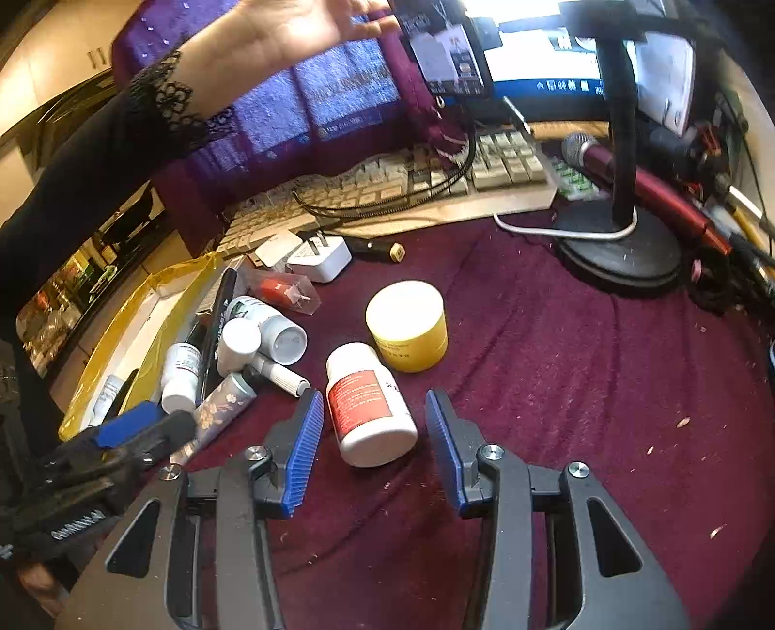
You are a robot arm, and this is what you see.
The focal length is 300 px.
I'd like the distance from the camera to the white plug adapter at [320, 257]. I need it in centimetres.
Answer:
23.9 centimetres or so.
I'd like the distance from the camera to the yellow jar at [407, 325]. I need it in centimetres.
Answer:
14.0 centimetres or so.
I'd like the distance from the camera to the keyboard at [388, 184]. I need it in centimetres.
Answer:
29.3 centimetres or so.
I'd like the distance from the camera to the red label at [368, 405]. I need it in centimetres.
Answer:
11.6 centimetres or so.
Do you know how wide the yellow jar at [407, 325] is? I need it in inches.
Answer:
Around 1.4 inches, I'd say.
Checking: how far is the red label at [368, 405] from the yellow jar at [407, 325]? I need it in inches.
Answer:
Approximately 1.7 inches.
